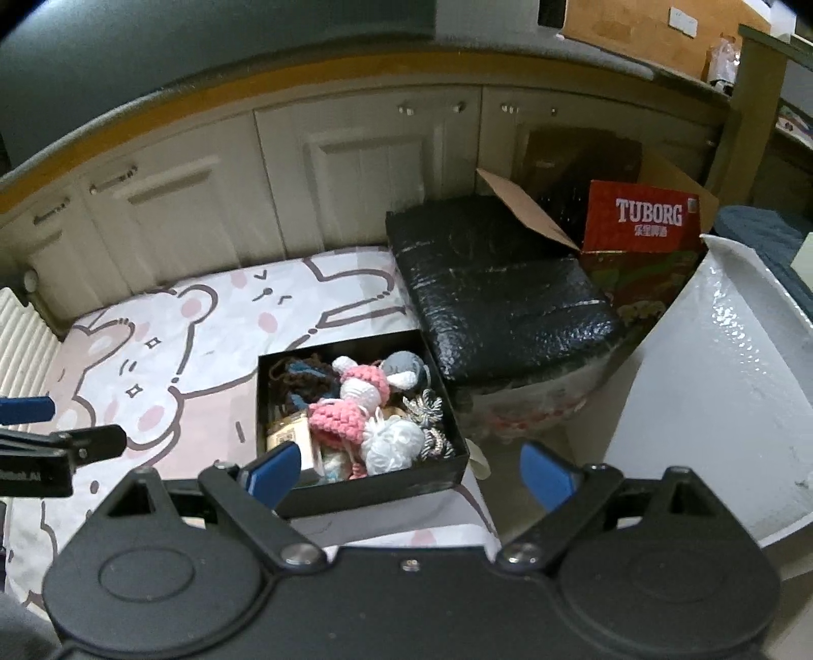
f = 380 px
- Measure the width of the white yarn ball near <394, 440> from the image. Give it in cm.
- 5.1 centimetres
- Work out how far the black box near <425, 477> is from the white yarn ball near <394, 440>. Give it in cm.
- 4.5 centimetres
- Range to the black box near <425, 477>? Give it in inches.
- 12.9 inches
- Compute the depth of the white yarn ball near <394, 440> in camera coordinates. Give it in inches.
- 12.9 inches
